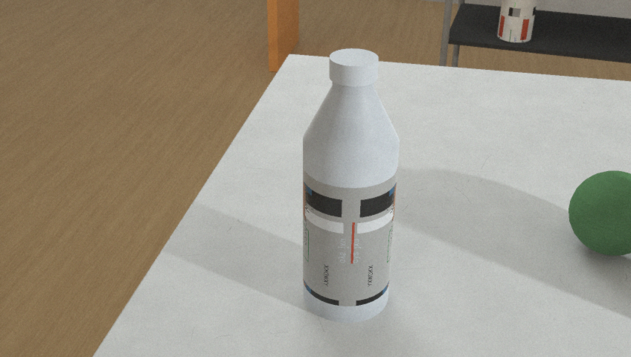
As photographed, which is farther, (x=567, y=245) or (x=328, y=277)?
(x=567, y=245)

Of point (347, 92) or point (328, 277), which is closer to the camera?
point (347, 92)

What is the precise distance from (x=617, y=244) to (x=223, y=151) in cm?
190.6

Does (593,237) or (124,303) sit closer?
(593,237)

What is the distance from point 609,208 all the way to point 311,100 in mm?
384

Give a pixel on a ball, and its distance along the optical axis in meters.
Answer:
(603, 213), 0.553 meters

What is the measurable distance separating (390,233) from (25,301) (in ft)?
4.778

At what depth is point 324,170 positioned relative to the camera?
46.2 cm

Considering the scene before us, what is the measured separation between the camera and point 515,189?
2.218 ft

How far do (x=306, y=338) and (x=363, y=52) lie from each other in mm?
196

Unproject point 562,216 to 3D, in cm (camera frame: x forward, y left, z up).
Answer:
(63.7, -21.4, -3.3)

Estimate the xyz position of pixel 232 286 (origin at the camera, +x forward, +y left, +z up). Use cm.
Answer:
(55.1, 6.2, -8.1)

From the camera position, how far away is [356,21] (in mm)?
3526

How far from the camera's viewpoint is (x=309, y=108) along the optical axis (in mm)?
823

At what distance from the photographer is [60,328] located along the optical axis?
1655 millimetres

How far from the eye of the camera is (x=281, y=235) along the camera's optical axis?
0.609 m

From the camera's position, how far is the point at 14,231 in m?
1.982

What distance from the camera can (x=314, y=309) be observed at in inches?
20.64
